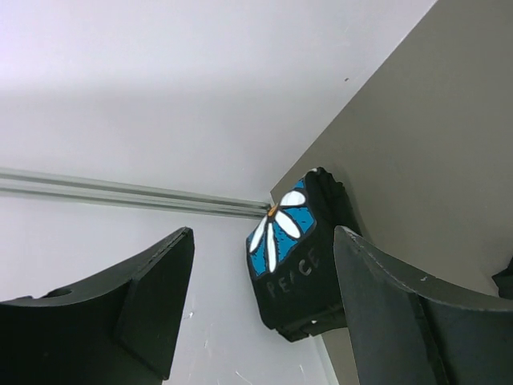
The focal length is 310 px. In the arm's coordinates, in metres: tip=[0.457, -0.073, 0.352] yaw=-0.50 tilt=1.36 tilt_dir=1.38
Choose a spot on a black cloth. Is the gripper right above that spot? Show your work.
Black cloth: pixel (296, 289)
Going straight down, the gripper lands: right of the picture
Error right in the picture ~ -0.287 m
Error up in the picture ~ -0.015 m
Picture right, in the arm's axes = (cos(yaw), sin(yaw)) = (cos(-0.50), sin(-0.50)) = (0.878, -0.479)
Picture up, in the arm's axes = (-sin(yaw), cos(yaw)) = (0.479, 0.878)
Move = error right * picture right + error up * picture up = -0.287 * (0.878, -0.479) + (-0.015) * (0.479, 0.878) = (-0.259, 0.124) m
New position = tip + move = (0.457, -0.073) + (-0.259, 0.124) = (0.198, 0.051) m
Distance to move = sqrt((-0.259)**2 + 0.124**2) = 0.287 m
Lined up (within 0.02 m)? 0.287 >= 0.02, so no
